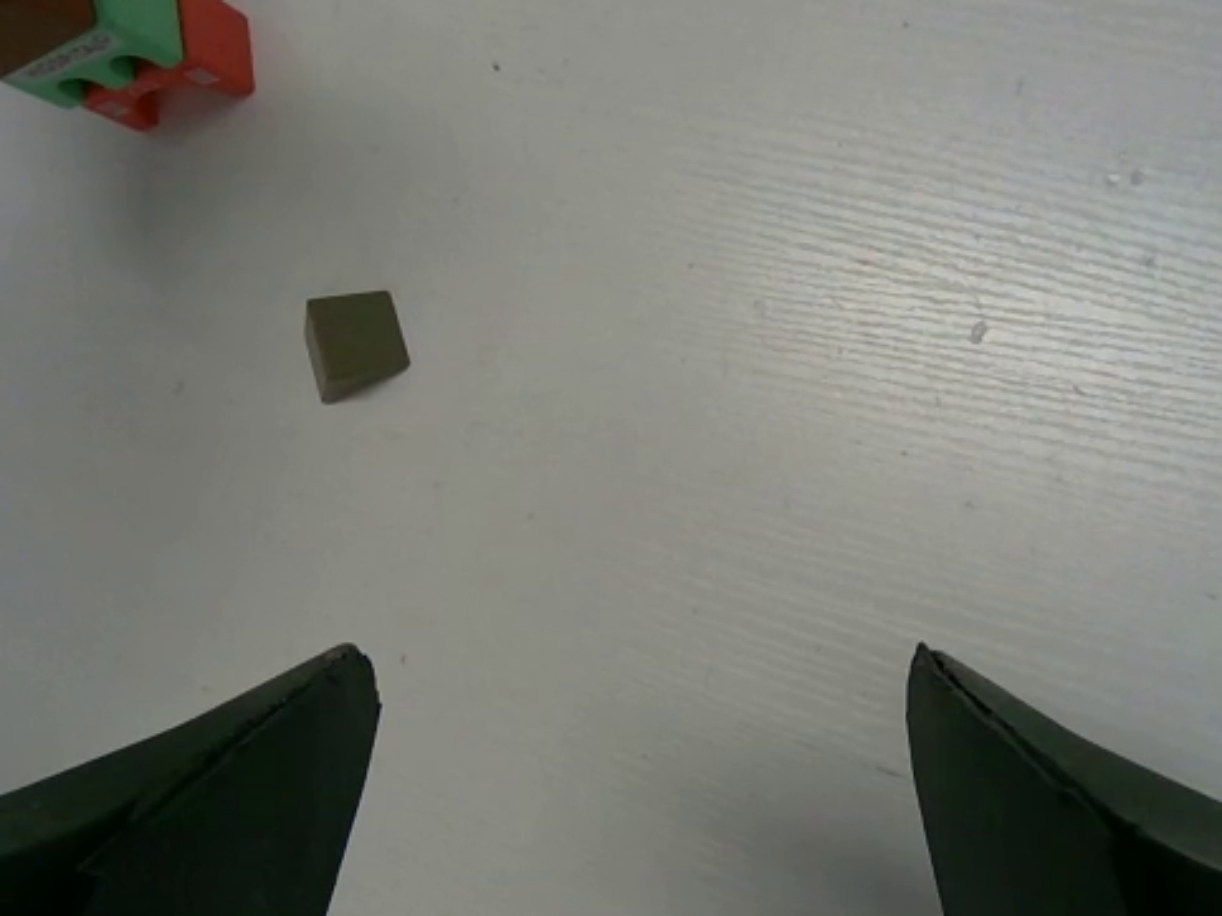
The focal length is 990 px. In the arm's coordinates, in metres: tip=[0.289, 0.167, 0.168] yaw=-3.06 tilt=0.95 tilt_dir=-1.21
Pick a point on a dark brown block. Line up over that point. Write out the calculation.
Dark brown block: at (26, 3)
Where the gripper would land: (849, 625)
Gap right in the image ≈ -0.235 m
Gap up in the image ≈ 0.188 m
Image right, in the arm's axes = (cos(yaw), sin(yaw)) = (cos(-3.06), sin(-3.06)) = (-0.997, -0.082)
Image up, in the arm's axes = (-sin(yaw), cos(yaw)) = (0.082, -0.997)
Move = gap right × image right + gap up × image up = -0.235 × (-0.997, -0.082) + 0.188 × (0.082, -0.997) = (0.250, -0.168) m
Target = tip + move = (0.289, 0.167) + (0.250, -0.168) = (0.539, -0.001) m
Distance to move = √(0.250² + (-0.168)²) = 0.301 m
Lined up before the move (within 0.02 m)? 0.301 ≥ 0.02, so no
